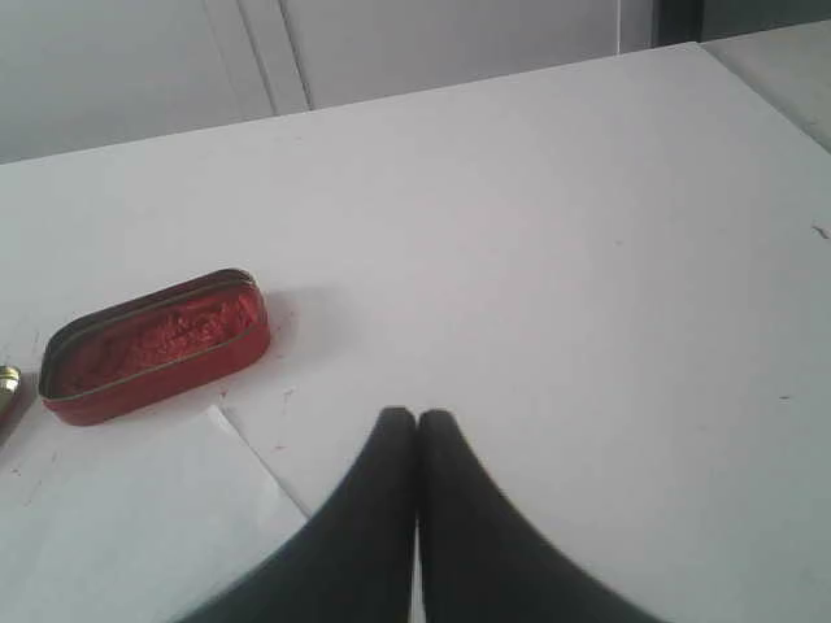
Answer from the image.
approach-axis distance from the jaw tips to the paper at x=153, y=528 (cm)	15.2
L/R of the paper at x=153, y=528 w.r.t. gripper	left
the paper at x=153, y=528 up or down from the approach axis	down
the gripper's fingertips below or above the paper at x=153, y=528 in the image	above
